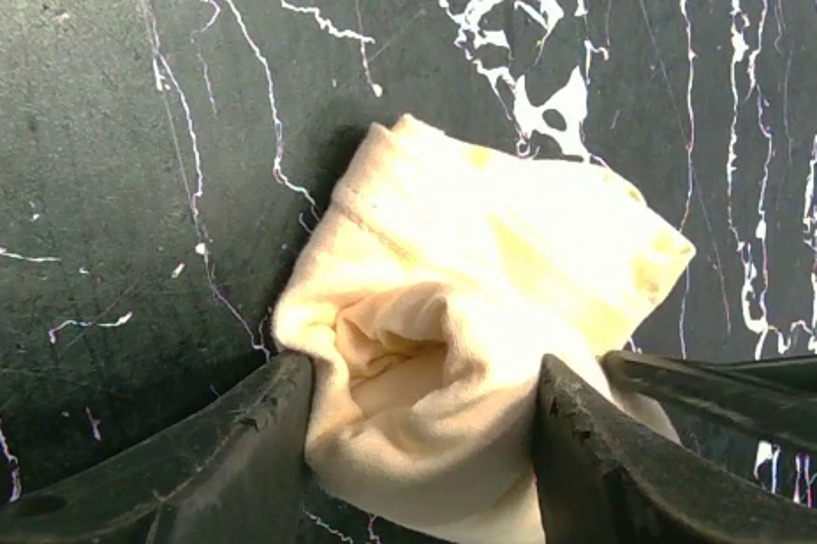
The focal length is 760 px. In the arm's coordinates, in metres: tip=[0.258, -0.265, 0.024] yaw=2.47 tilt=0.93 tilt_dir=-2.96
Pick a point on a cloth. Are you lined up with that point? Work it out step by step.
Cloth: pixel (488, 259)
Spot straight below the gripper: (414, 367)
Offset right in the image ≈ 0.019 m
Offset up in the image ≈ 0.020 m
Image right, in the arm's axes = (cos(yaw), sin(yaw)) = (cos(2.47), sin(2.47)) = (-0.783, 0.622)
Image up, in the arm's axes = (-sin(yaw), cos(yaw)) = (-0.622, -0.783)
Move = offset right * image right + offset up * image up = 0.019 * (-0.783, 0.622) + 0.020 * (-0.622, -0.783) = (-0.027, -0.004) m
Target = tip + move = (0.258, -0.265) + (-0.027, -0.004) = (0.231, -0.269) m
Length of the move = sqrt((-0.027)^2 + (-0.004)^2) = 0.027 m
Lined up (within 0.02 m)? 0.027 >= 0.02, so no
